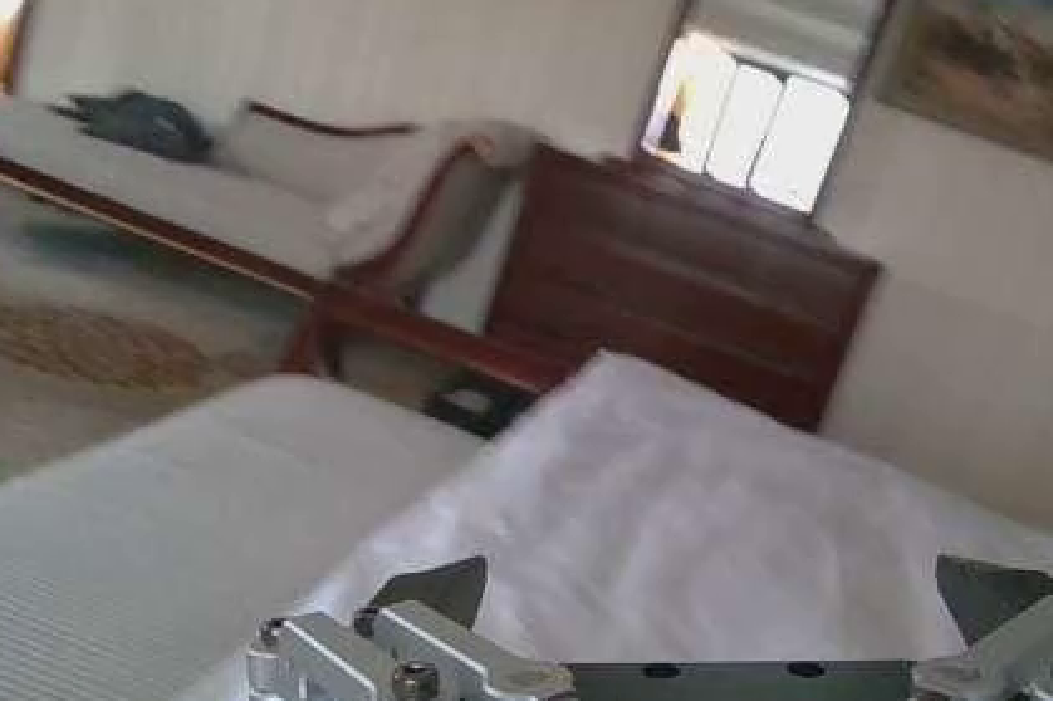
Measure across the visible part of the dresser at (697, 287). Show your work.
Physical size ≈ 113.2 cm
Edges: (516, 235), (854, 332)
Size in the image = √((854 - 516)² + (332 - 235)²) = 352 px
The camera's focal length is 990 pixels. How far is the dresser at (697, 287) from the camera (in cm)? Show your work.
Distance from the camera = focal length · physical size / size in the image = 990 · 113.2 / 352 = 318.4 cm
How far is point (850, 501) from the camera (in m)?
1.36
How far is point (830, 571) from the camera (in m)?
1.07
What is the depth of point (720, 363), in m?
3.21
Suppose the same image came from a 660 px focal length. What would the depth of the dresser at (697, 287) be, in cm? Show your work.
Distance from the camera = focal length · physical size / size in the image = 660 · 113.2 / 352 = 212.2 cm
